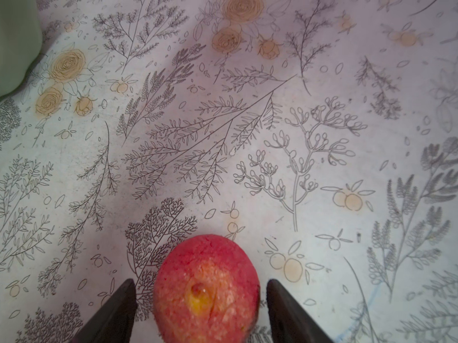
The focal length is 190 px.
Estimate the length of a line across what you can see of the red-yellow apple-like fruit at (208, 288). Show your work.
Actual size ≈ 4.9 cm
Endpoints: (153, 288), (259, 288)
Apparent size = 259 − 153 = 106 px
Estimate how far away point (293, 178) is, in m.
0.132
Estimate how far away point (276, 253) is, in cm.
12.1
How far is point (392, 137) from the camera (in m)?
0.131
